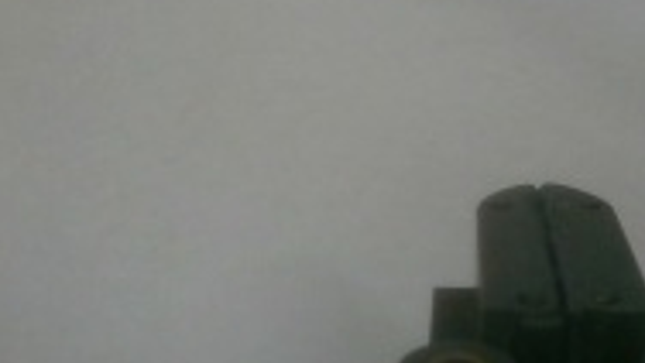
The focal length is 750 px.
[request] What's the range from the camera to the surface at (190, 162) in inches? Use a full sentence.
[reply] Measured from the camera, the surface at (190, 162) is 7.3 in away.
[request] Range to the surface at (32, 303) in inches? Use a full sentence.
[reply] The image puts the surface at (32, 303) at a depth of 7.1 in.
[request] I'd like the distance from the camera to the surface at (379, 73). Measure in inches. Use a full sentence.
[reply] The distance from the camera to the surface at (379, 73) is 7.3 in.
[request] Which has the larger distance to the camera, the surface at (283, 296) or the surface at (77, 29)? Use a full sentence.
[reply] Comparing the surface at (283, 296) with the surface at (77, 29), the object at greater depth is the surface at (77, 29).
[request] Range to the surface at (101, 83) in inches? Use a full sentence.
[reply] In camera coordinates, the surface at (101, 83) has a depth of 7.6 in.
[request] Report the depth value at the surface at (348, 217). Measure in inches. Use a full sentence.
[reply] Relative to the camera, the surface at (348, 217) sits at a depth of 6.9 in.
